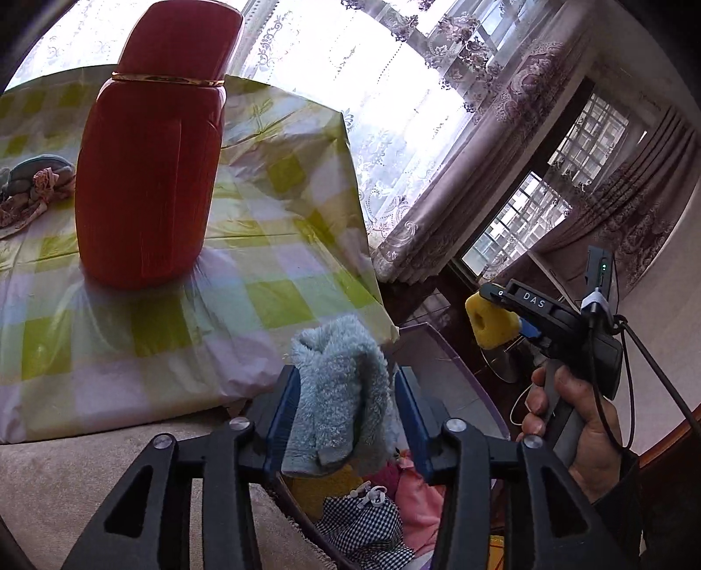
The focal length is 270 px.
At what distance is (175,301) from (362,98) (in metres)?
0.84

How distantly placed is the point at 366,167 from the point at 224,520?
109.4 centimetres

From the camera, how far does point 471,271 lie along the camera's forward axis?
2.06 metres

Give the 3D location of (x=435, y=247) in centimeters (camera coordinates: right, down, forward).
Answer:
(46.7, -28.6, 133.3)

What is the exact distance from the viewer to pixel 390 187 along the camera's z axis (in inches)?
44.82

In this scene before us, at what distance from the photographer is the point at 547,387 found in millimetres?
178

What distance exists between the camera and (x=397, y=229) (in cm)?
127.1

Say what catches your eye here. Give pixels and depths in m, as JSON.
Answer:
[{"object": "tall red thermos", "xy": [151, 167], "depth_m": 0.107}, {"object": "green-checked tablecloth", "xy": [272, 246], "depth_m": 0.307}, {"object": "fluffy light-blue cloth", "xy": [340, 395], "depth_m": 0.129}]

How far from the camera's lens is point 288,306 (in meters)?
0.26

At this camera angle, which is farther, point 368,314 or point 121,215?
point 368,314

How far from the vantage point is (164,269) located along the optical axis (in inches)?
5.54

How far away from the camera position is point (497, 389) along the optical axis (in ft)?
4.57

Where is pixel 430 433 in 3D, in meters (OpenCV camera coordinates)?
(0.026, 0.041, 0.073)

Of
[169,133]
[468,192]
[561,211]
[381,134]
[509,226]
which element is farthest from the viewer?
[509,226]

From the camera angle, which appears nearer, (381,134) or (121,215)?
(121,215)

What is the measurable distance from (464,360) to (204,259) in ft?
4.95

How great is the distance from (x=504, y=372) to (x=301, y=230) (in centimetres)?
171.8

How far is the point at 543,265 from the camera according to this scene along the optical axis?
3.796 feet
